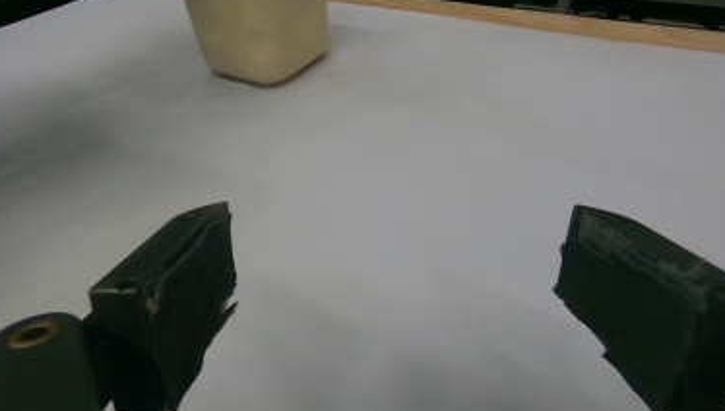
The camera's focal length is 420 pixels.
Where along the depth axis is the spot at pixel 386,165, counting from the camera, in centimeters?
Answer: 24.0 cm, roughly.
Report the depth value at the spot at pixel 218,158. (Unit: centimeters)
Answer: Close to 25.7 cm.
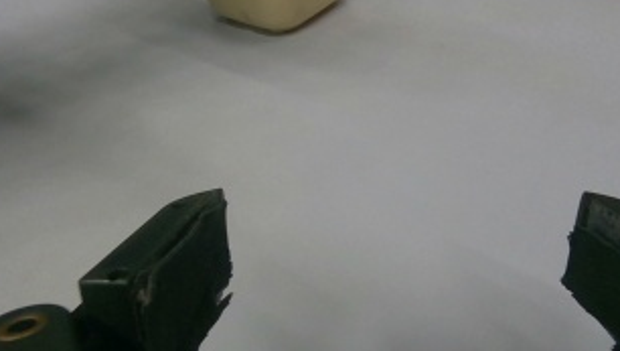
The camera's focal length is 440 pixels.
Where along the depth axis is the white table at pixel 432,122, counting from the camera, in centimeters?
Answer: 22.3 cm, roughly.
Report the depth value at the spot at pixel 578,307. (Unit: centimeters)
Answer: Close to 14.1 cm.
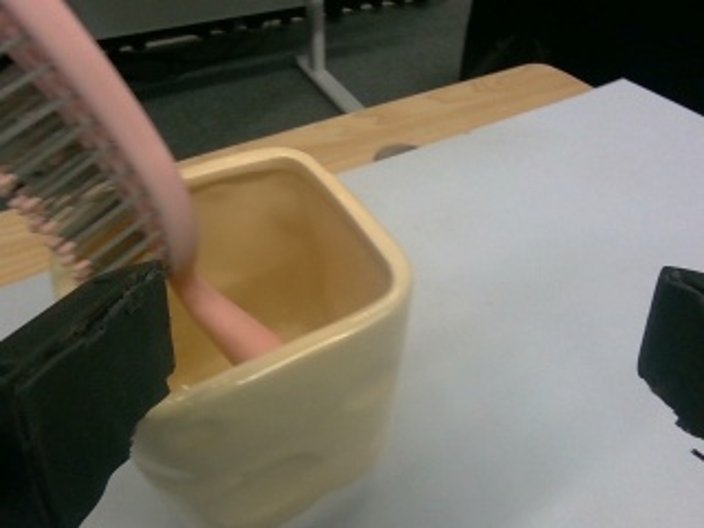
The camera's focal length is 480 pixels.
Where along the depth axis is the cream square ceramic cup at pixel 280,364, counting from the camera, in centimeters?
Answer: 10.7 cm, roughly.
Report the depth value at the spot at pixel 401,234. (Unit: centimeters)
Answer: Close to 29.9 cm.
